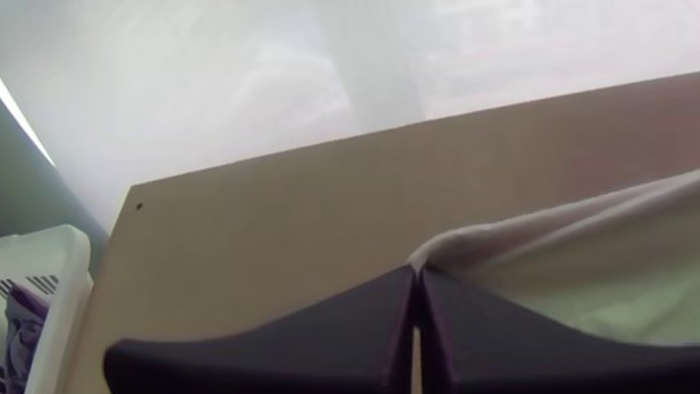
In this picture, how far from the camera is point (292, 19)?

Point (292, 19) sits about 0.497 m away.

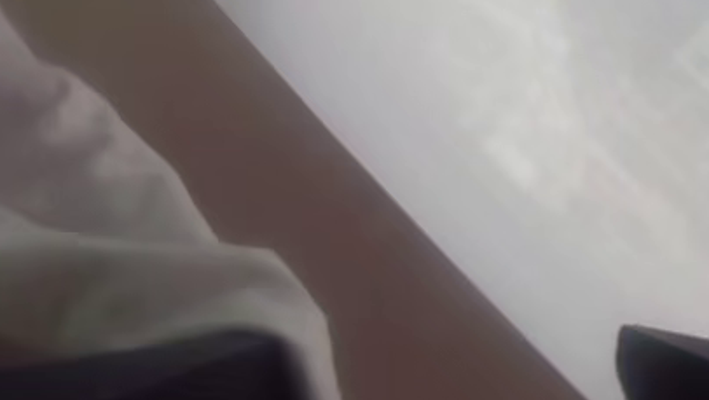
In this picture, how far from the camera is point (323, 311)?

Point (323, 311) sits about 0.310 m away.

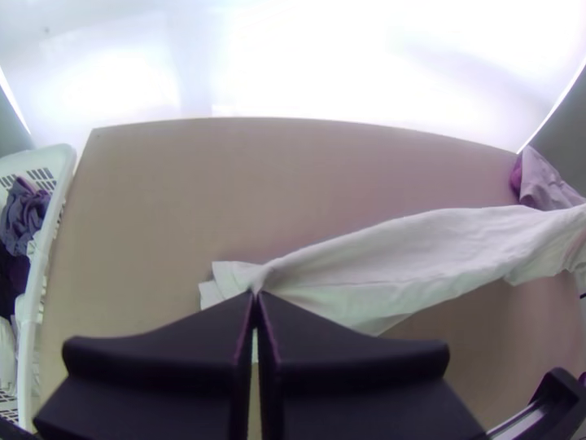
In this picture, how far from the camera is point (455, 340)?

Point (455, 340) sits about 0.351 m away.

